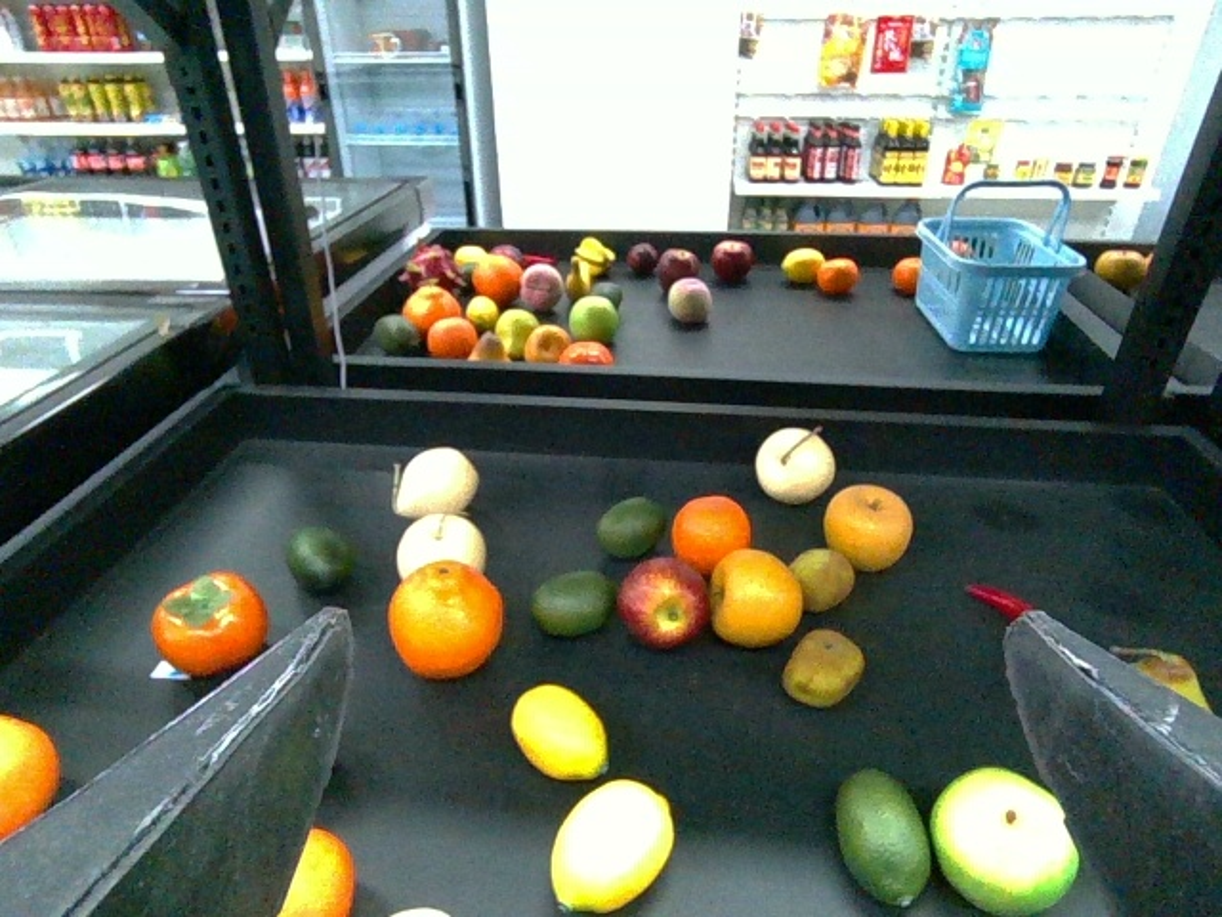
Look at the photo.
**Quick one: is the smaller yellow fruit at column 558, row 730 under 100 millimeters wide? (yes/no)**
Yes

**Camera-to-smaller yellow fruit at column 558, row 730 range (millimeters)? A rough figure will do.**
The depth is 567 millimeters.

